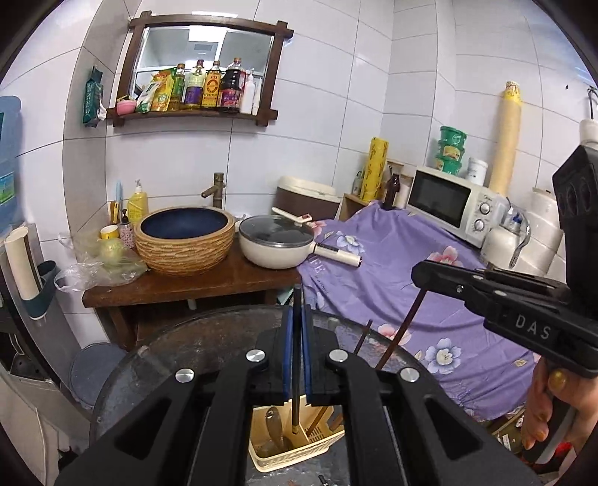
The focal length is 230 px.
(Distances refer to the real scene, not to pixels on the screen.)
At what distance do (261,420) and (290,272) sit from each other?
0.624m

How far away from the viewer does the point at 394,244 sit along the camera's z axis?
982 mm

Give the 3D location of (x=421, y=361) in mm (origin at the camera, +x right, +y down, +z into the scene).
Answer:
(446, 394, 673)

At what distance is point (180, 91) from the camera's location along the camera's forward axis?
0.661 metres

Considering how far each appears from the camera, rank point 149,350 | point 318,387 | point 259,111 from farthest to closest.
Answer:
point 259,111 > point 149,350 > point 318,387

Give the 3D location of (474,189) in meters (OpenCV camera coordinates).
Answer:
(0.729, -0.259, 0.715)

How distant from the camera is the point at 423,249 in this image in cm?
88.5

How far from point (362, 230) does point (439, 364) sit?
0.713m

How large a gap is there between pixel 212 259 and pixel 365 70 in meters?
1.334

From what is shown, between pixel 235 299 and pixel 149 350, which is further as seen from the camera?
pixel 235 299

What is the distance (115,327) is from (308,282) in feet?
2.571

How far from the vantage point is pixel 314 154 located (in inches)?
45.26

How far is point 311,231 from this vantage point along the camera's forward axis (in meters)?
0.897

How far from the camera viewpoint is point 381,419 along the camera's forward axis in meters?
0.048

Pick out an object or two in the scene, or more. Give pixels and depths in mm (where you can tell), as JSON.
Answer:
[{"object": "wooden spoon", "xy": [275, 430], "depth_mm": 260}, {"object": "cream utensil holder", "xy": [295, 449]}, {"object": "dark chopstick", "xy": [296, 374]}, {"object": "microwave", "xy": [449, 202], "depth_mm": 845}]

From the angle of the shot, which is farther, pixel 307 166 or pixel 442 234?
pixel 307 166

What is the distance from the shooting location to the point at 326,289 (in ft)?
2.779

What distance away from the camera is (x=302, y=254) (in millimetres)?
824
